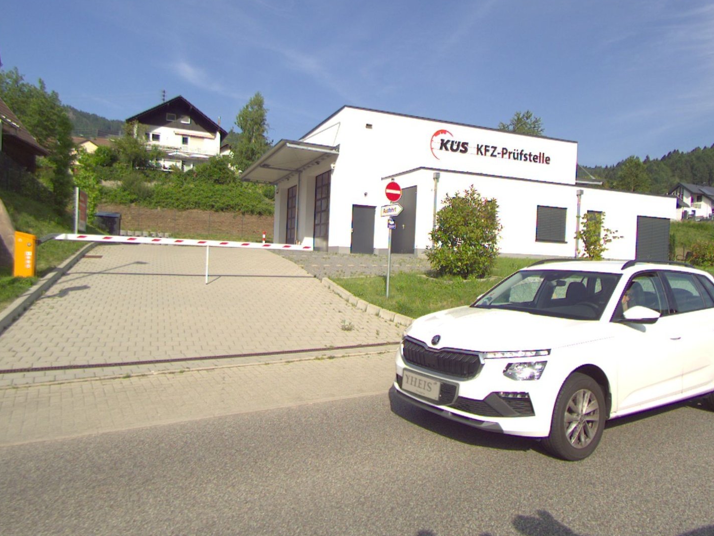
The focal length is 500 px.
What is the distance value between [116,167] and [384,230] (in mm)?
37982

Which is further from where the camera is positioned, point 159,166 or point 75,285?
point 159,166

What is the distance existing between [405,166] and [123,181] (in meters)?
35.4

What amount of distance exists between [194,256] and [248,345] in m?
8.17

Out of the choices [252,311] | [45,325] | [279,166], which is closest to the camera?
[45,325]

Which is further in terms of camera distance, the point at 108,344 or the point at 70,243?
the point at 70,243

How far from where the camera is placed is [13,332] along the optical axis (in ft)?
22.2

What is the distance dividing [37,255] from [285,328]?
7.06 metres

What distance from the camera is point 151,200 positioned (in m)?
47.5

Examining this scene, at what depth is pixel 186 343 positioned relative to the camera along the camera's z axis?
708 cm

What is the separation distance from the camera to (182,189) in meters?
49.7

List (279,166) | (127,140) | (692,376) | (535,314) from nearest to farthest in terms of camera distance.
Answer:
(535,314) < (692,376) < (279,166) < (127,140)

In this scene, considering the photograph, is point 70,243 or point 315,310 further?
point 70,243

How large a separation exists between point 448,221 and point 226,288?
5.38m

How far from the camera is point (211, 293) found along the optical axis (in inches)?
397

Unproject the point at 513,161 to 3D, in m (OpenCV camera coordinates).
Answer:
(7.88, -5.20, 25.42)

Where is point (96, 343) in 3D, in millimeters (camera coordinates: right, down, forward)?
(-3586, 994, 6681)

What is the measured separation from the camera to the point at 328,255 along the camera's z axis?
16.9 m

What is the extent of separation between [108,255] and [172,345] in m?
8.11

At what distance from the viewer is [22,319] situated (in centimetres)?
729

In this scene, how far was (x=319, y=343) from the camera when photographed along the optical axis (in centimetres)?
788

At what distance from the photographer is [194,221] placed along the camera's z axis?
47054mm

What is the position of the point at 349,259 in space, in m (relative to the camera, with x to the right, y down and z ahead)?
(-0.27, -0.27, 16.12)
